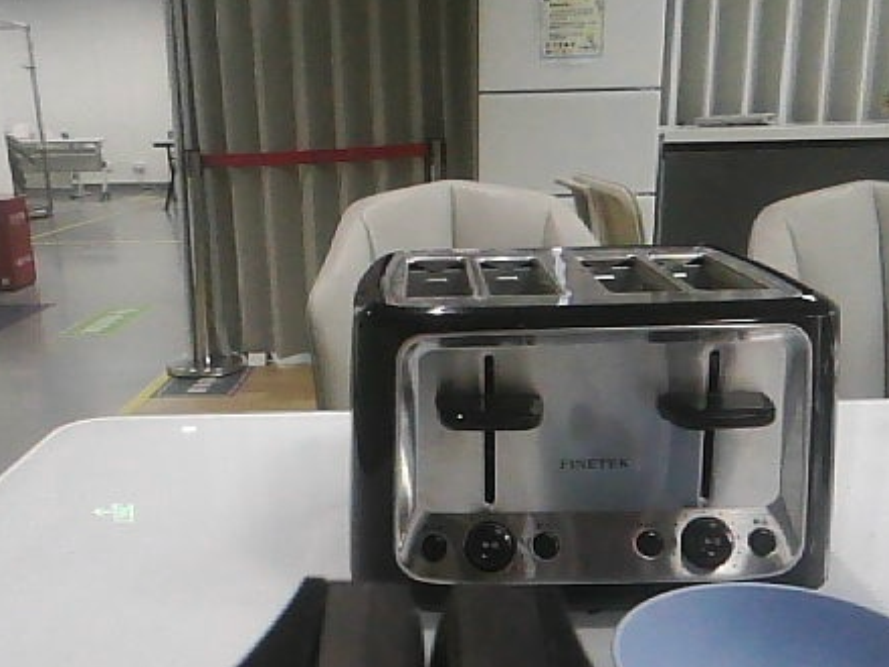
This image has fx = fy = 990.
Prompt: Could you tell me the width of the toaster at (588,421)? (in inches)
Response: 10 inches

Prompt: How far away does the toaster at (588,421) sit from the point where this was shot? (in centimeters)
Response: 52 centimeters

